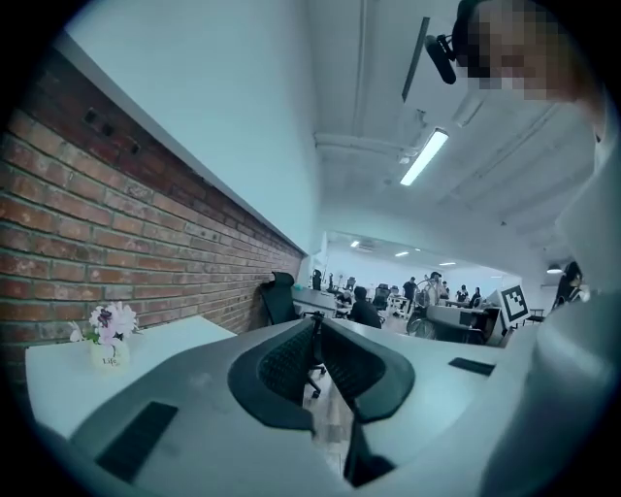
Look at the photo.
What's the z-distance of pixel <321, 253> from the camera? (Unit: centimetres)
Pixel <321, 253> sits about 387.3 centimetres away.

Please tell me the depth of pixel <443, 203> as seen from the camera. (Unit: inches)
Roughly 112.6 inches from the viewpoint.

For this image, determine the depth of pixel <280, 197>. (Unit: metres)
The depth is 1.158 metres.

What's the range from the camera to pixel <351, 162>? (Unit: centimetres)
Approximately 231.3 centimetres.

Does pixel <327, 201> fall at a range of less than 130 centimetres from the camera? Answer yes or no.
no

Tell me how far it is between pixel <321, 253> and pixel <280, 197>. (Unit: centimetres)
Close to 281.5 centimetres.

